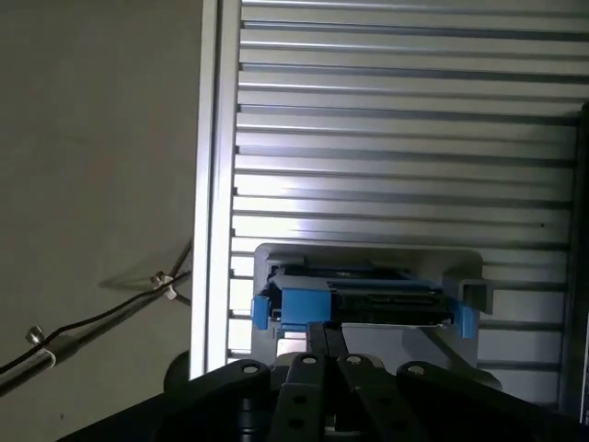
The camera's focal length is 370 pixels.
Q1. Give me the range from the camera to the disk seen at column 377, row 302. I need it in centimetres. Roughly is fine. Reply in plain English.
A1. Estimated at 20 cm.

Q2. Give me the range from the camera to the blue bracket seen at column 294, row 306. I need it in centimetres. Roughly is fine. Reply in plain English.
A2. Estimated at 19 cm.

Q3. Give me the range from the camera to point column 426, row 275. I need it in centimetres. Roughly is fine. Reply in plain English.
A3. Estimated at 35 cm.

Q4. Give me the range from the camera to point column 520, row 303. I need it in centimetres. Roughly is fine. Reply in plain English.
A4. Estimated at 35 cm.

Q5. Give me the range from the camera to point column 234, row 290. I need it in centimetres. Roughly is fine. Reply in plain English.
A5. Estimated at 35 cm.

